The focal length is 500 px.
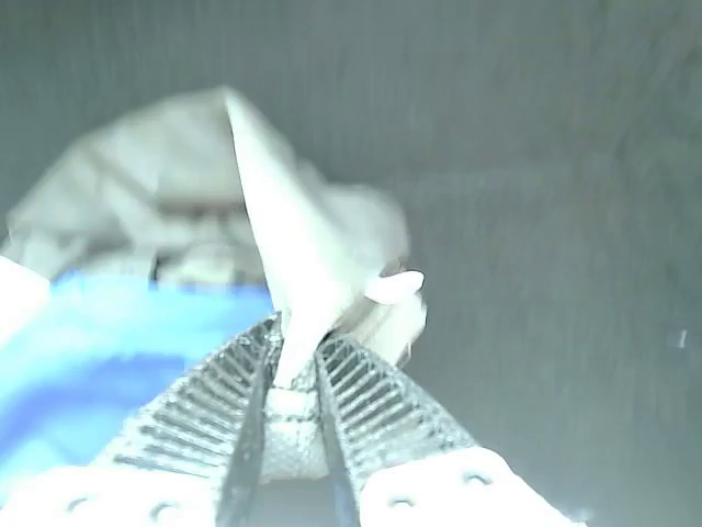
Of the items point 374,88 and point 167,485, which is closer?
point 167,485

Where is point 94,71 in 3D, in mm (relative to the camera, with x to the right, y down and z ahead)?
(-150, -113, 308)

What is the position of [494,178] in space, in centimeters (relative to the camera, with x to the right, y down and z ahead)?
(8.4, -4.2, 27.1)

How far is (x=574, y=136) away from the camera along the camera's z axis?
0.844ft

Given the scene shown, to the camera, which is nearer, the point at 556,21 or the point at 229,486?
the point at 229,486

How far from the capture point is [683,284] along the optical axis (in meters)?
0.257

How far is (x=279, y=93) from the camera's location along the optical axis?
294 millimetres

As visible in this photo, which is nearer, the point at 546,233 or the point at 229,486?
the point at 229,486

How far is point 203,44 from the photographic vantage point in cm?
29.7

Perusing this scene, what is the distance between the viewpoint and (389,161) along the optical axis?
28.3cm

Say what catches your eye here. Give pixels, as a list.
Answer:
- grey shirt (166, 208)

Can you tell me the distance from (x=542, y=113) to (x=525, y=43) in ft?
0.120

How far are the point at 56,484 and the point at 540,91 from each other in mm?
262

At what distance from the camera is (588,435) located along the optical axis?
0.274 metres

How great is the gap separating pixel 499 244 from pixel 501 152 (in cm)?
5.0

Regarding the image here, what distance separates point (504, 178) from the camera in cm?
27.0

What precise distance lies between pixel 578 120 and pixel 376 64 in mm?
110

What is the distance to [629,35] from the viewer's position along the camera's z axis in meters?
0.248
